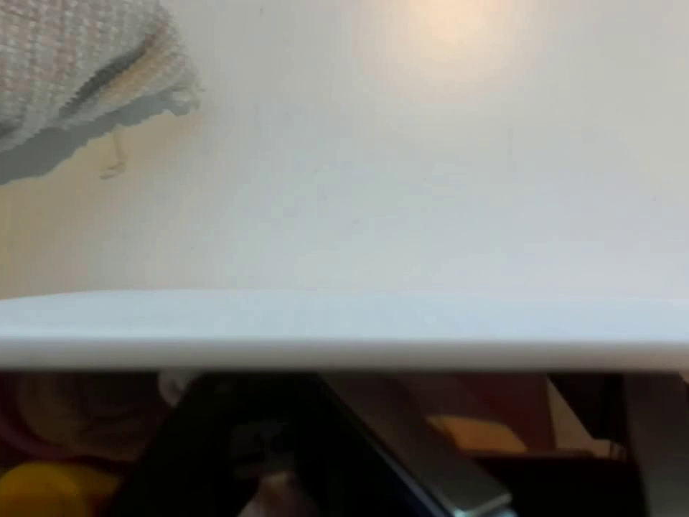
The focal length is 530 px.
As the crow flies, the surface at (242,245) to the surface at (110,113) is 3.1 inches.
As the crow flies, the surface at (440,28) to the surface at (167,45) is 4.5 inches.
Relative to the camera, the surface at (145,167) sits at a depth of 9.0 inches.
The estimated depth of the surface at (110,113) from the camera is 8.9 inches.
The distance from the camera to the surface at (167,45) is 8.2 inches.
